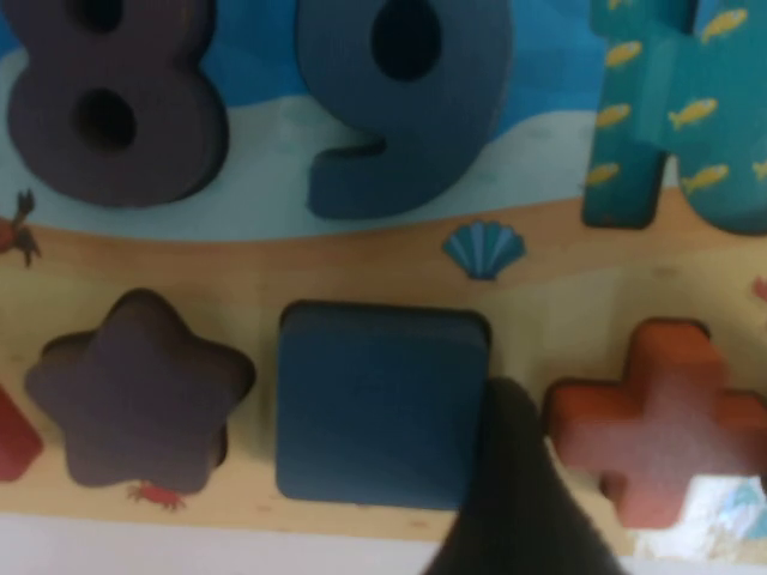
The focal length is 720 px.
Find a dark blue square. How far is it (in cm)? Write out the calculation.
Pixel: (378, 401)
Edge pixels: (373, 505), (387, 305)
Apparent span = √((387 − 373)² + (505 − 305)²) = 200 px
Physical span ≈ 3.5 cm
Distance = focal length × physical span ÷ apparent span = 720 × 3.5 ÷ 200 = 12.6 cm
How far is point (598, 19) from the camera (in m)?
0.099
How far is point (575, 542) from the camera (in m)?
0.069
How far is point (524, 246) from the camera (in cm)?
11.2
